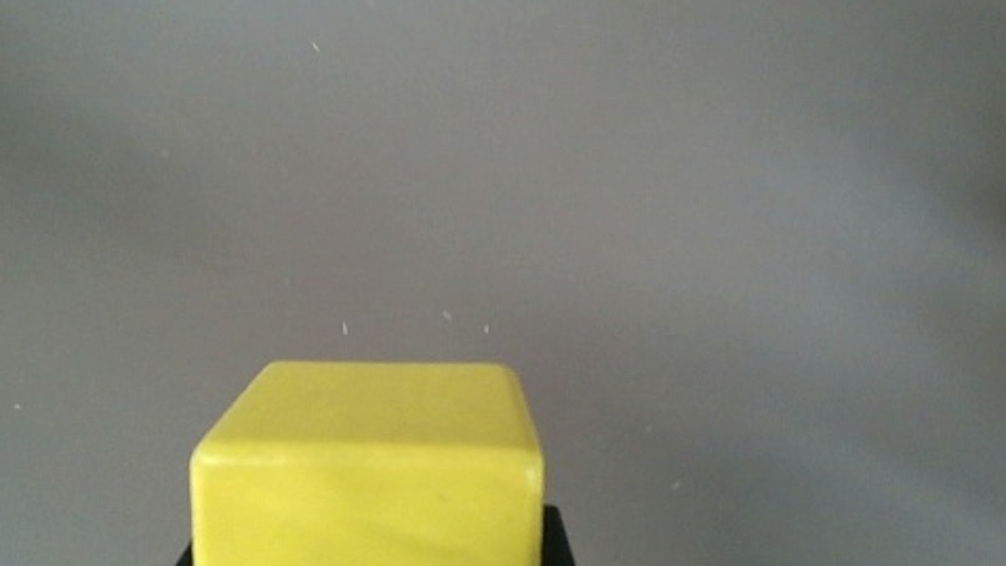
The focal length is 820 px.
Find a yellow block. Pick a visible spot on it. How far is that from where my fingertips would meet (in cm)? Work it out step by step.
Where the fingertips would meet: at (391, 550), depth ≈ 16.4 cm
Yellow block: at (367, 493), depth ≈ 11.7 cm
Forward = object depth − fingertip depth = 11.7 − 16.4 = -4.7 cm
Right of the fingertips ≈ 0.0 cm
Down from the fingertips ≈ -2.5 cm
Straight-line distance = √(forward² + right² + down²) = √((-4.7)² + 0.0² + (-2.5)²) = 5.3 cm
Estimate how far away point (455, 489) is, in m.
0.12
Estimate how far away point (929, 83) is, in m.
0.38
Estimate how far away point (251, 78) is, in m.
0.40
